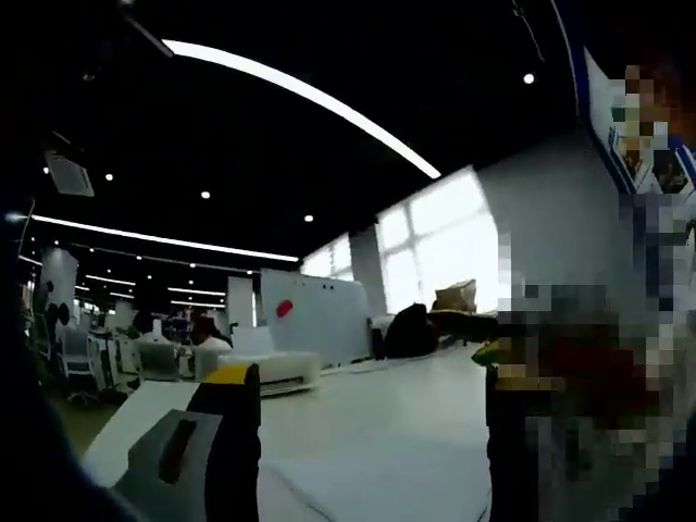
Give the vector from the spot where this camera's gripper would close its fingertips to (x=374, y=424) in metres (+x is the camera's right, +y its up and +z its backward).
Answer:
(0.023, -0.324, -0.317)

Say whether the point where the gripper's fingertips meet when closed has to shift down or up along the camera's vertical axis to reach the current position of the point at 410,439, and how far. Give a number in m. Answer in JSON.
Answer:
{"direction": "down", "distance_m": 0.286}

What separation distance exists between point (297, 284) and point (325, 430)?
43.18 inches

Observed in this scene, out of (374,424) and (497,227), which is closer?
(374,424)

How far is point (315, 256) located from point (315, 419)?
472.8cm

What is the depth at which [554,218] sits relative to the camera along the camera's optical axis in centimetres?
179.1

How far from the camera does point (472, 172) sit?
2.66 m

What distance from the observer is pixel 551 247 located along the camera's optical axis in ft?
5.92

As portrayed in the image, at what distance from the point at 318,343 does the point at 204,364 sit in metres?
0.93

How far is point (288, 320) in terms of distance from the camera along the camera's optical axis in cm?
130.3

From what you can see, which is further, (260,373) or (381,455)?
(260,373)

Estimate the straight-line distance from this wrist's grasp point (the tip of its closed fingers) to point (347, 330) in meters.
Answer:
1.59

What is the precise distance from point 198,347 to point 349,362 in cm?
121.0

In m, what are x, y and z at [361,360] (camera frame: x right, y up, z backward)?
(-0.032, -0.735, -1.650)

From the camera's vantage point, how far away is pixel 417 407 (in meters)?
0.52

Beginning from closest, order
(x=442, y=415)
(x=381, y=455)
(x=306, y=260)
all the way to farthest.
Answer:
(x=381, y=455) → (x=442, y=415) → (x=306, y=260)

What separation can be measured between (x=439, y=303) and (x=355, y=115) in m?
1.80

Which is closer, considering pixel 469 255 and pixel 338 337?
pixel 338 337

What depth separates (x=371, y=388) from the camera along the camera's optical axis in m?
0.78

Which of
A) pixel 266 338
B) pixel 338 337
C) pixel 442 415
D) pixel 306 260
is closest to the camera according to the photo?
pixel 442 415

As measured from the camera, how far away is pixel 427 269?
3066 millimetres

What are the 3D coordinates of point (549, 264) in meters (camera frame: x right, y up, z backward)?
(1.890, -0.007, -1.809)

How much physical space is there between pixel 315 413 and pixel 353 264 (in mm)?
3628

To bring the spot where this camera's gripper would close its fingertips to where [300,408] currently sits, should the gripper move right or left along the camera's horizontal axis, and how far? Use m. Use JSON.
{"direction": "left", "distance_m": 0.195}

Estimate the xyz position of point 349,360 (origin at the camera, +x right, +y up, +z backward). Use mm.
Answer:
(-117, -698, -1564)

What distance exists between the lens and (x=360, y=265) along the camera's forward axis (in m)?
4.01

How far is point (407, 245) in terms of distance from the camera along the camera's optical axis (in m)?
3.37
